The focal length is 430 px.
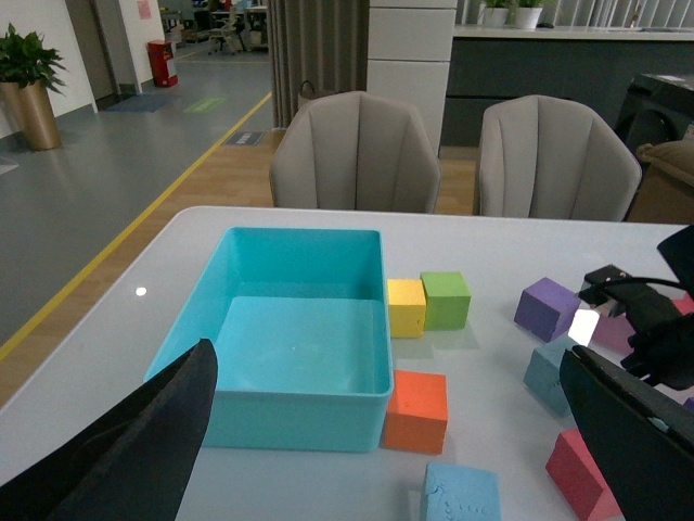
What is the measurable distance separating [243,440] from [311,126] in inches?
36.56

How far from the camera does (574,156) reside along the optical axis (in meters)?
1.16

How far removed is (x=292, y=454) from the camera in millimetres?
452

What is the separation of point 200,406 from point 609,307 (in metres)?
0.51

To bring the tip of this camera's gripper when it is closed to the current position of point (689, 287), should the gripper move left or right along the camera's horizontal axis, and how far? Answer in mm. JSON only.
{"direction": "right", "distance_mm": 270}

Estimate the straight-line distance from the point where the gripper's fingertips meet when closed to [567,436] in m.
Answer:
0.39

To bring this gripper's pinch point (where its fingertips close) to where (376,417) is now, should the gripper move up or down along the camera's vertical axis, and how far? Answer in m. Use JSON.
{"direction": "down", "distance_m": 0.124}

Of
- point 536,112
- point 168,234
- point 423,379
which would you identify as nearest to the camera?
point 423,379

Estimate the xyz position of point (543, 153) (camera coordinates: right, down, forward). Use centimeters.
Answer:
(53.7, -30.7, 117.0)

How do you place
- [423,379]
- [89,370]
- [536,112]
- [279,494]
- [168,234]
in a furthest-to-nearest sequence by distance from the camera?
[536,112]
[168,234]
[89,370]
[423,379]
[279,494]

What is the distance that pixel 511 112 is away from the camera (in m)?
1.15

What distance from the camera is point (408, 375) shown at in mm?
465

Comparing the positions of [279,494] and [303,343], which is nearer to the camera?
[279,494]

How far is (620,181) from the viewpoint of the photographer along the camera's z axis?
1128 mm

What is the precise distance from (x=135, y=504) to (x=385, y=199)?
118.5 centimetres

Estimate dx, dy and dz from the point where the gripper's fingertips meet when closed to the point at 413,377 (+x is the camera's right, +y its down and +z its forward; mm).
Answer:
(63, 97, 361)

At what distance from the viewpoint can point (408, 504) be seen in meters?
0.41

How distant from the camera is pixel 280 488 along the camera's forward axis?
16.57 inches

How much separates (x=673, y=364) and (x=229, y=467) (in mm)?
430

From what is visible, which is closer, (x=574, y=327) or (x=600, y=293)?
(x=600, y=293)

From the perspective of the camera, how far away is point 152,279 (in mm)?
730

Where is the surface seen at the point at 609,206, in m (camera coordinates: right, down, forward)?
(0.711, -0.162, 1.159)

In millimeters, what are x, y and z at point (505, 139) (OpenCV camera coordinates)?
(428, -341, 1157)

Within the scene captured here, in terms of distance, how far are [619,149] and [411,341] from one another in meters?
0.91

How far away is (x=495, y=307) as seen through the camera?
26.29 inches

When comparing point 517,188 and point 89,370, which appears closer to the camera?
point 89,370

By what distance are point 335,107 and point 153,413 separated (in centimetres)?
116.9
